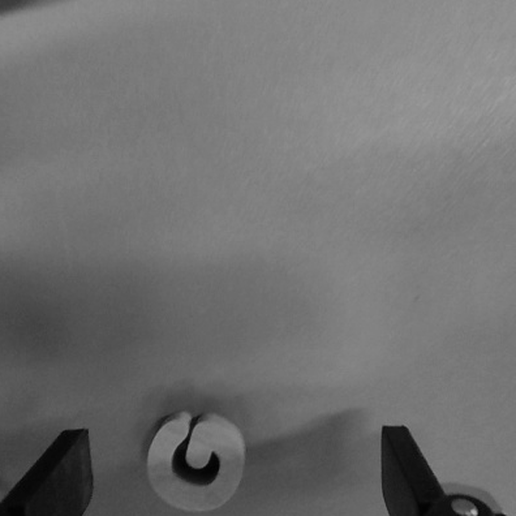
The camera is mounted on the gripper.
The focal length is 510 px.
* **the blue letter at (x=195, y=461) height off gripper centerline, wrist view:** Down by 0.8 cm.
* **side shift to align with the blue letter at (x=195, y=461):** Left by 1.3 cm.
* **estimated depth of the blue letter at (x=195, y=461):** 16.3 cm.
